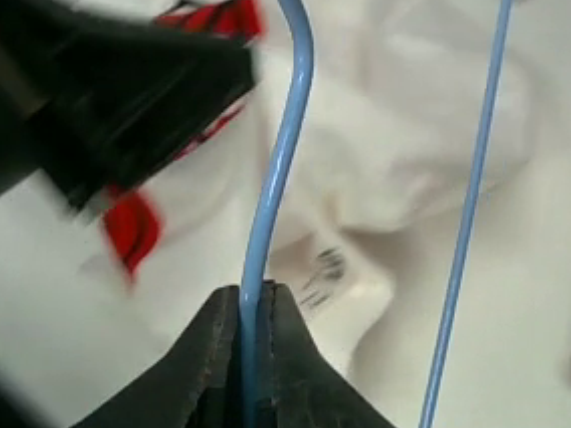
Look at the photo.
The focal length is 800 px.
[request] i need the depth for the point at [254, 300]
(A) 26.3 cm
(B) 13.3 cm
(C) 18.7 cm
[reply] (B) 13.3 cm
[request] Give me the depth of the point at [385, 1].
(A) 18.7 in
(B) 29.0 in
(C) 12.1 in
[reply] (A) 18.7 in
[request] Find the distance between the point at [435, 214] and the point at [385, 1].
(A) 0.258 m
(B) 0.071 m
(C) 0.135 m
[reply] (C) 0.135 m
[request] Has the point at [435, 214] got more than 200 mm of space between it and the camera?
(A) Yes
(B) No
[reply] (A) Yes
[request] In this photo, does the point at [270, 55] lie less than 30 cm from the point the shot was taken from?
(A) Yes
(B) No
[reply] (B) No
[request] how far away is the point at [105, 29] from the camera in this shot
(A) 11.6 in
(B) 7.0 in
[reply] (A) 11.6 in
